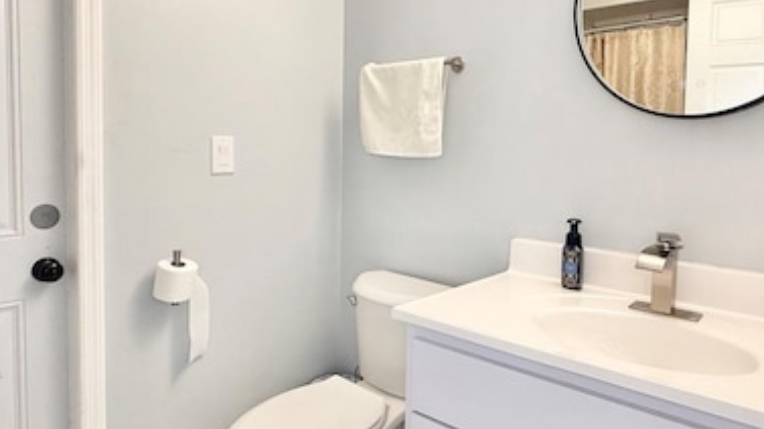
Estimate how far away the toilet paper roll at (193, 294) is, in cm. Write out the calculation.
Endpoints: (159, 260), (207, 349)
Real span ≈ 28.9 cm
Span in pixels = √((207 − 159)² + (349 − 260)²) = 101 px
Focal length ≈ 520 px
Distance from the camera = focal length × real span ÷ span in pixels = 520 × 28.9 ÷ 101 = 148.8 cm
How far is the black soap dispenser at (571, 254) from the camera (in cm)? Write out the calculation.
Endpoints: (573, 217), (571, 290)
Real span ≈ 19.1 cm
Span in pixels = √((573 − 571)² + (290 − 217)²) = 73 px
Distance from the camera = focal length × real span ÷ span in pixels = 520 × 19.1 ÷ 73 = 136.1 cm
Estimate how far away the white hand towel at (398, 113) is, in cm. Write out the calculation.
Endpoints: (407, 60), (408, 159)
Real span ≈ 31.7 cm
Span in pixels = √((408 − 407)² + (159 − 60)²) = 99 px
Distance from the camera = focal length × real span ÷ span in pixels = 520 × 31.7 ÷ 99 = 166.5 cm
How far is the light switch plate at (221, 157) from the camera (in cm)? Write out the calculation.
Endpoints: (222, 134), (223, 175)
Real span ≈ 12.7 cm
Span in pixels = √((223 − 222)² + (175 − 134)²) = 41 px
Distance from the camera = focal length × real span ÷ span in pixels = 520 × 12.7 ÷ 41 = 161.1 cm
